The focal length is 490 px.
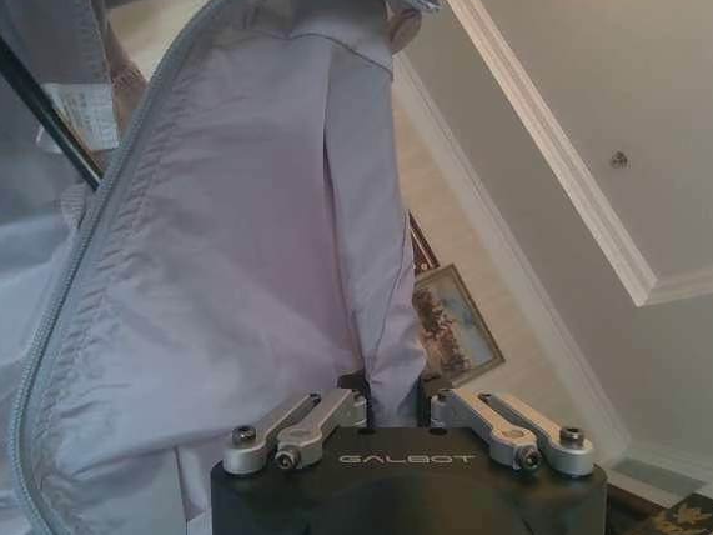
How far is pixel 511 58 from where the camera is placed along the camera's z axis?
2.859 metres

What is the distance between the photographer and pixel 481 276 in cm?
368.2

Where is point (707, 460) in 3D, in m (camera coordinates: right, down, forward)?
(2.003, 1.103, 2.713)

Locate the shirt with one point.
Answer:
[249, 245]

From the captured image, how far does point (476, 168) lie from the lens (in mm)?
3742

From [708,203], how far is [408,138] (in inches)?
88.63

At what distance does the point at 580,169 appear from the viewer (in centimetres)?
274.4

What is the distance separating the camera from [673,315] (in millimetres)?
2427

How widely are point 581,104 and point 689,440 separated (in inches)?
80.60

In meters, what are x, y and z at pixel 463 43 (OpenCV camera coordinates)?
(0.673, -1.408, 3.050)

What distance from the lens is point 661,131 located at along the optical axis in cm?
212.4

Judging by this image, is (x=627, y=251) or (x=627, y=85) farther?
(x=627, y=251)

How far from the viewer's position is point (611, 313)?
2.951 meters

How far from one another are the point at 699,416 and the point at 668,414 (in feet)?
0.902

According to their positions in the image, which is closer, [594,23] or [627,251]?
[594,23]

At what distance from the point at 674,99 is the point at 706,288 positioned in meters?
0.854

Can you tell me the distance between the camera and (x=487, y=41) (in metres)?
2.919

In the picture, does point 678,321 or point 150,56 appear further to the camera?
point 150,56
